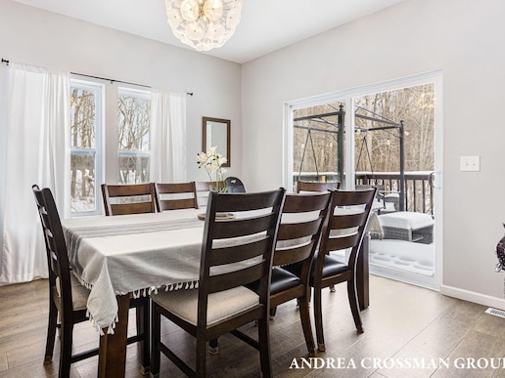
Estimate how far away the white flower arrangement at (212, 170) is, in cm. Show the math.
Endpoints: (199, 152), (222, 191)
Real size ~ 28.8 cm
Size in pixels = sqrt((222 - 199)**2 + (191 - 152)**2) = 45 px
Focal length ~ 320 px
Depth = focal length * real size / size in pixels = 320 * 28.8 / 45 = 204.8 cm
